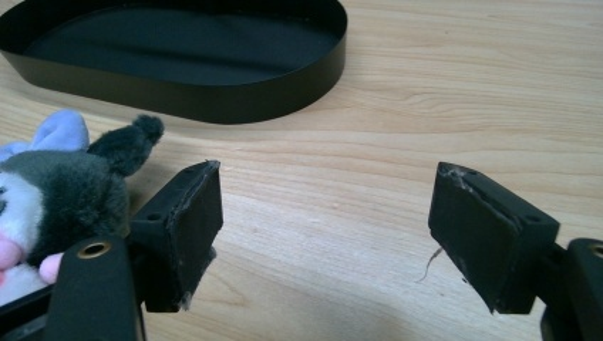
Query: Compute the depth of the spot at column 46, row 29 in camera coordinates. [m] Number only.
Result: 0.294
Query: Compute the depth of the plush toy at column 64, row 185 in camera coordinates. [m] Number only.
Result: 0.113
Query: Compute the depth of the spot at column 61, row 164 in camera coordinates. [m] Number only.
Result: 0.118
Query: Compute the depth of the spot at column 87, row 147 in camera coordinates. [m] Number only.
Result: 0.138
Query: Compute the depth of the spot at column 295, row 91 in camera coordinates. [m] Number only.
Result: 0.192
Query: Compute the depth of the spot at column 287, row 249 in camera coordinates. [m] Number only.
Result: 0.143
